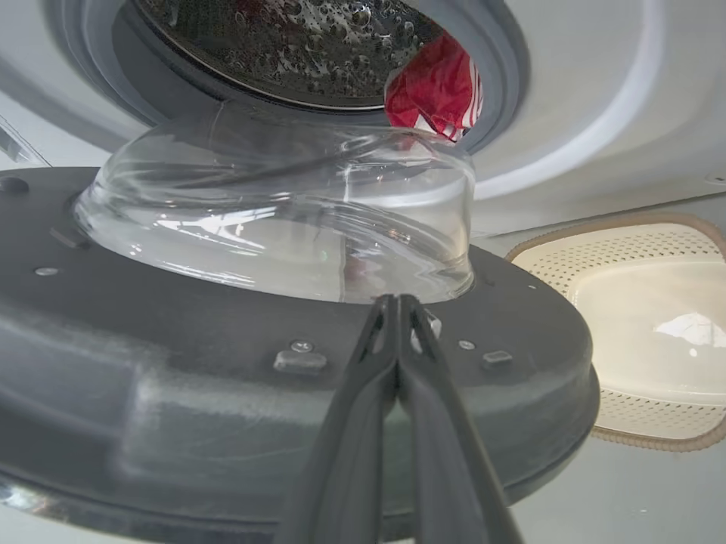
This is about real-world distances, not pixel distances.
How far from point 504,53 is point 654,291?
339 millimetres

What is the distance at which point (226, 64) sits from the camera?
391 mm

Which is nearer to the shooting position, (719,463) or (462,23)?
(462,23)

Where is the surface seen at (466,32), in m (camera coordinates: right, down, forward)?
(0.052, -0.121, 0.190)

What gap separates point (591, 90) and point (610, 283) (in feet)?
0.937

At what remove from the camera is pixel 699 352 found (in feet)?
1.221

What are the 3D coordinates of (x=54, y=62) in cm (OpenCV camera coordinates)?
(-25.4, -17.2, 31.6)

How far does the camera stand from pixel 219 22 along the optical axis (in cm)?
38.2

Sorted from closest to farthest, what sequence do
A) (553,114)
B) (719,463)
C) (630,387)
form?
1. (553,114)
2. (719,463)
3. (630,387)

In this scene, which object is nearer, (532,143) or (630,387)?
(532,143)

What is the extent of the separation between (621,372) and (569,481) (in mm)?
170

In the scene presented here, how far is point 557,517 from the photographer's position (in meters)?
0.468

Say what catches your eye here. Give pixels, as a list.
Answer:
- steel drum [306,45]

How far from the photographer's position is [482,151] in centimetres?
30.4

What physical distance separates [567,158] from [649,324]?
28.1 cm

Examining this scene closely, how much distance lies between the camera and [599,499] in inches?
16.88

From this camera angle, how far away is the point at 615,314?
1.467 ft

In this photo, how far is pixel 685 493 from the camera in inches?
13.99
